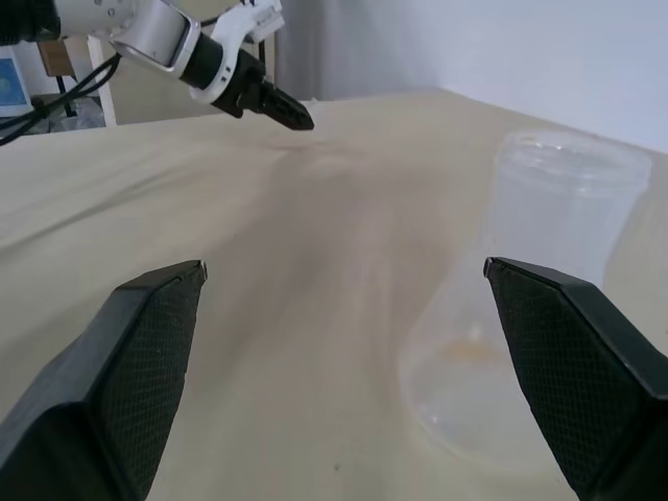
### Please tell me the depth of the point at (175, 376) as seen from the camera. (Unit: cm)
about 7.8 cm

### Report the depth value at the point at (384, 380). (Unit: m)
about 0.198 m

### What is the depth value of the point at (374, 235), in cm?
about 32.3 cm

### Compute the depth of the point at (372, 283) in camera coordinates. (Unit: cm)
about 26.8 cm

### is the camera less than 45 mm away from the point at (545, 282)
no

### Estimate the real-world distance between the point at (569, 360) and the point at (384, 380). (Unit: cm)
about 13.7 cm

